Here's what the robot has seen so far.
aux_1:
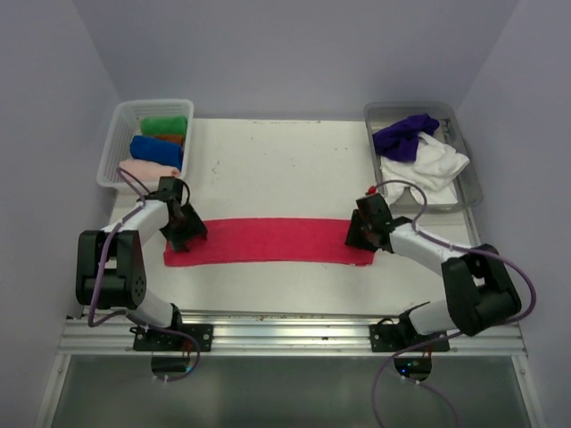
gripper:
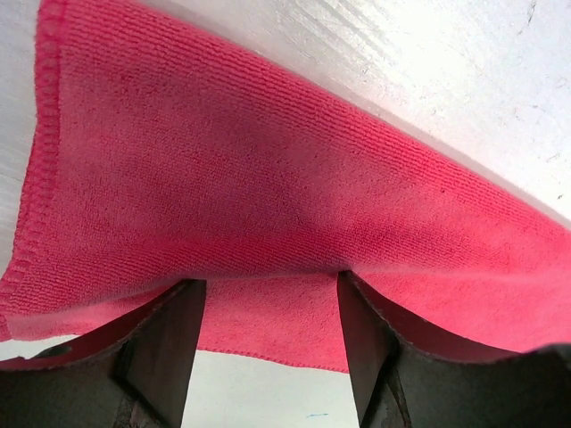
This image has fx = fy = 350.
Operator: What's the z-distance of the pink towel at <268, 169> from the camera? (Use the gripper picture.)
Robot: 0.120 m
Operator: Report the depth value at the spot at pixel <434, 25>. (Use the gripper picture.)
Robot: 0.104 m
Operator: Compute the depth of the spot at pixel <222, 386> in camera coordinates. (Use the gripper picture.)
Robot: 0.205 m
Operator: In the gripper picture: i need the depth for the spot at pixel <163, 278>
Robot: 0.135 m
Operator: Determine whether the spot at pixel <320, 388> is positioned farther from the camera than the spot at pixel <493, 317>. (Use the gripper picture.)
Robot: yes
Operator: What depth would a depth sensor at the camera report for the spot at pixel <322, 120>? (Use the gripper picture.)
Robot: 0.112 m
